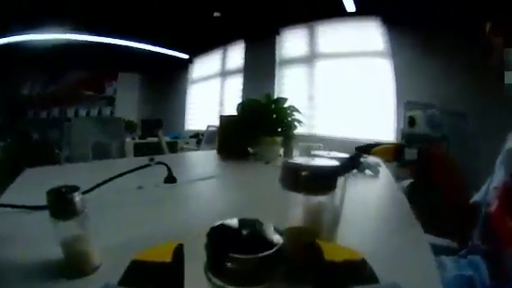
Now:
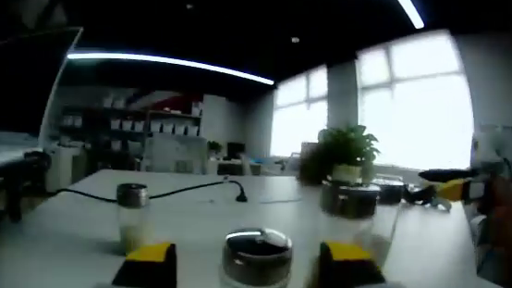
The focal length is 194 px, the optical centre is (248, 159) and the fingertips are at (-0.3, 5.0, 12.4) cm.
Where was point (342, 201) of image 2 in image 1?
[303, 177]
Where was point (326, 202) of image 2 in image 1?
[287, 179]
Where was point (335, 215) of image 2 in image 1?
[296, 191]
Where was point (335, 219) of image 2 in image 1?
[294, 195]
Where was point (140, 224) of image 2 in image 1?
[83, 235]
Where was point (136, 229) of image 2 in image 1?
[79, 238]
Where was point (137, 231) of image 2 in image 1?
[81, 242]
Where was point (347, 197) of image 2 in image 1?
[307, 173]
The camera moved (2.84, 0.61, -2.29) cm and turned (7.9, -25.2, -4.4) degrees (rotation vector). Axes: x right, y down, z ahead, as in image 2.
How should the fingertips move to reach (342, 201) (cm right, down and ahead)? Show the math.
Same point in image 1: (303, 177)
Lens distortion: too large to triangulate
Depth ≈ 13.7 cm
Right of the camera ≈ 7.4 cm
Down from the camera ≈ 3.3 cm
From the fingertips = (right, down, depth) - fingertips = (7.4, 3.3, 13.7) - (-0.3, 5.0, 12.4) = (7.7, -1.7, 1.3) cm
Between the fingers? no
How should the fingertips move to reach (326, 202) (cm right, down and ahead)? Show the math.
Same point in image 1: (287, 179)
Lens distortion: too large to triangulate
Depth ≈ 14.9 cm
Right of the camera ≈ 6.5 cm
Down from the camera ≈ 3.6 cm
From the fingertips = (right, down, depth) - fingertips = (6.5, 3.6, 14.9) - (-0.3, 5.0, 12.4) = (6.8, -1.4, 2.5) cm
Between the fingers? no
